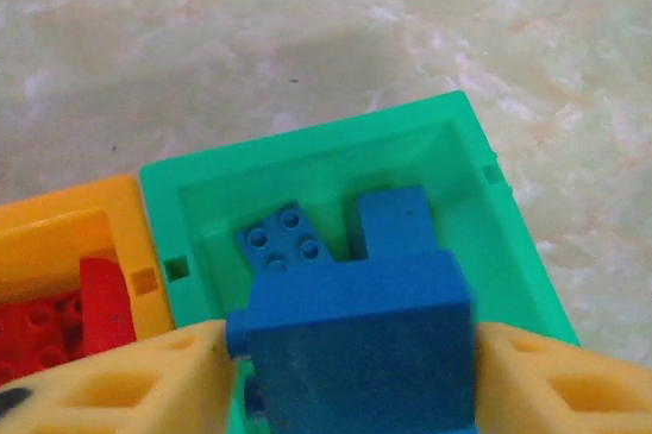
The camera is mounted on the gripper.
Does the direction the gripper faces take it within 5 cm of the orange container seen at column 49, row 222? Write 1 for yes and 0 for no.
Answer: 0
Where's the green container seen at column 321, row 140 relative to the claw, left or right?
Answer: Easy: left.
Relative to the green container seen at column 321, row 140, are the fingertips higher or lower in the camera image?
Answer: The fingertips are lower in the camera image.
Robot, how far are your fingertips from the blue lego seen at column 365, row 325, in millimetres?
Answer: The fingertips are 18 mm from the blue lego seen at column 365, row 325.
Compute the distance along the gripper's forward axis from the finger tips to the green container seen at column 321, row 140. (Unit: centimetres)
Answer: About 7.7 cm, forward only.
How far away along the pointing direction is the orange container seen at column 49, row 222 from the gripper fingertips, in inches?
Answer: Around 1.7 in to go.
